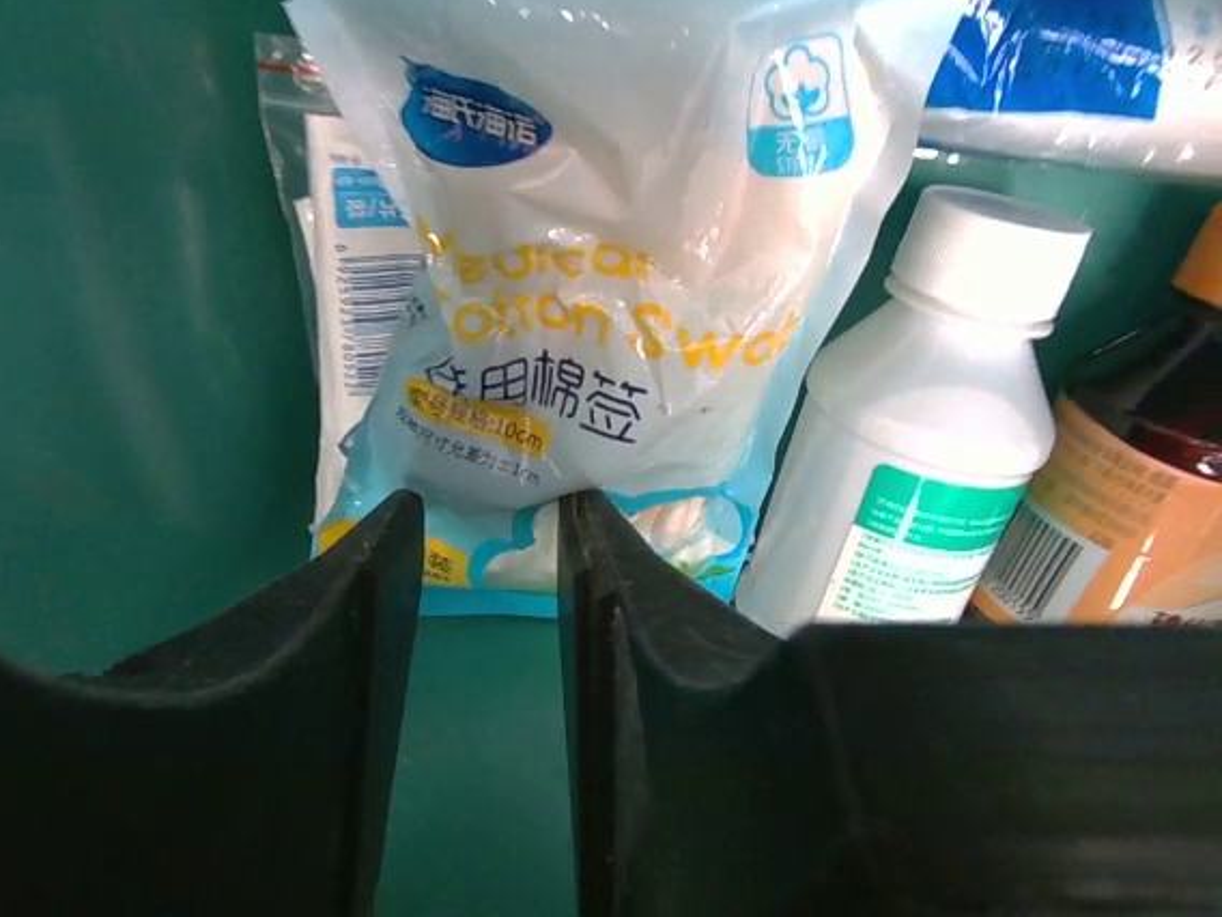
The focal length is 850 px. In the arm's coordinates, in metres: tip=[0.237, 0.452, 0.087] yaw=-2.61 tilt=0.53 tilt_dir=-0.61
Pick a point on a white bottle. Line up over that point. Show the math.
White bottle: at (921, 466)
Where the gripper would land: (489, 503)
Offset right in the image ≈ 0.075 m
Offset up in the image ≈ 0.007 m
Image right, in the arm's axes = (cos(yaw), sin(yaw)) = (cos(-2.61), sin(-2.61)) = (-0.862, -0.507)
Image up, in the arm's axes = (-sin(yaw), cos(yaw)) = (0.507, -0.862)
Move = offset right · image right + offset up · image up = 0.075 · (-0.862, -0.507) + 0.007 · (0.507, -0.862) = (-0.061, -0.044) m
Target = tip + move = (0.237, 0.452) + (-0.061, -0.044) = (0.176, 0.408) m
Distance to move = √((-0.061)² + (-0.044)²) = 0.075 m
Lined up before the move (within 0.02 m)? 0.075 ≥ 0.02, so no
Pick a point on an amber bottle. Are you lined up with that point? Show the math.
Amber bottle: at (1147, 498)
Where the gripper would land: (489, 503)
Offset right in the image ≈ 0.113 m
Offset up in the image ≈ 0.003 m
Image right, in the arm's axes = (cos(yaw), sin(yaw)) = (cos(-2.61), sin(-2.61)) = (-0.862, -0.507)
Image up, in the arm's axes = (-sin(yaw), cos(yaw)) = (0.507, -0.862)
Move = offset right · image right + offset up · image up = 0.113 · (-0.862, -0.507) + 0.003 · (0.507, -0.862) = (-0.096, -0.060) m
Target = tip + move = (0.237, 0.452) + (-0.096, -0.060) = (0.141, 0.392) m
Distance to move = √((-0.096)² + (-0.060)²) = 0.113 m
Lined up (within 0.02 m)? 0.113 ≥ 0.02, so no
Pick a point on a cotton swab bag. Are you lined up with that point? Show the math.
Cotton swab bag: at (599, 250)
Where the gripper would land: (489, 503)
Offset right in the image ≈ 0.018 m
Offset up in the image ≈ 0.047 m
Image right, in the arm's axes = (cos(yaw), sin(yaw)) = (cos(-2.61), sin(-2.61)) = (-0.862, -0.507)
Image up, in the arm's axes = (-sin(yaw), cos(yaw)) = (0.507, -0.862)
Move = offset right · image right + offset up · image up = 0.018 · (-0.862, -0.507) + 0.047 · (0.507, -0.862) = (0.008, -0.050) m
Target = tip + move = (0.237, 0.452) + (0.008, -0.050) = (0.245, 0.402) m
Distance to move = √(0.008² + (-0.050)²) = 0.051 m
Lined up (within 0.02 m)? 0.051 ≥ 0.02, so no
